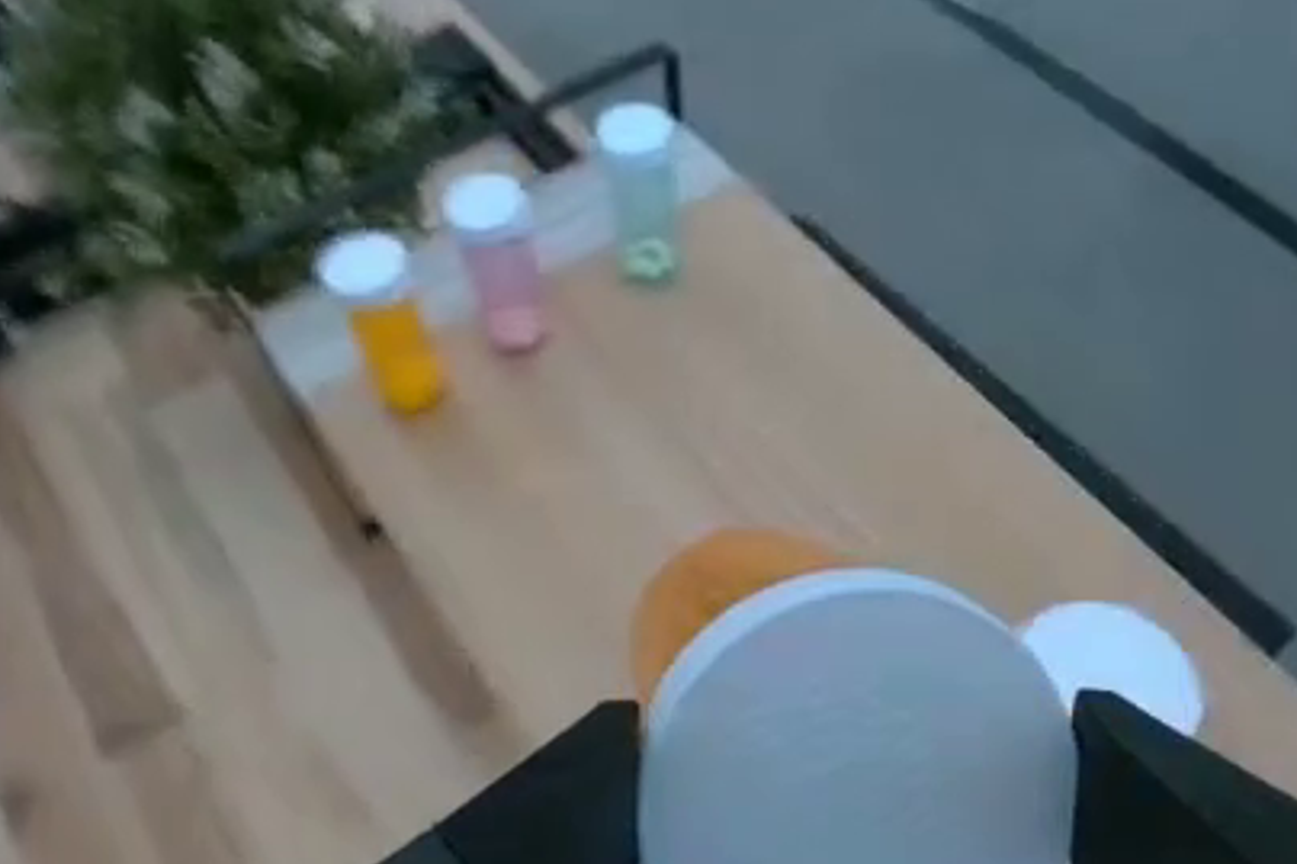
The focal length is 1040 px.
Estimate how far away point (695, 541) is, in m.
0.34
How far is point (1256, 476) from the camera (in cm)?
151.7
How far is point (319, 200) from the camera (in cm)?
43.1
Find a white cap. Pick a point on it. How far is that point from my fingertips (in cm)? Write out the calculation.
Where the fingertips would meet: at (841, 744), depth ~ 10.9 cm
White cap: at (486, 207), depth ~ 33.7 cm
Forward = object depth - fingertip depth = 33.7 - 10.9 = 22.8 cm
Right of the fingertips ~ -9.3 cm
Down from the fingertips ~ -13.6 cm
Distance = sqrt(forward**2 + right**2 + down**2) = sqrt(22.8**2 + (-9.3)**2 + (-13.6)**2) = 28.1 cm
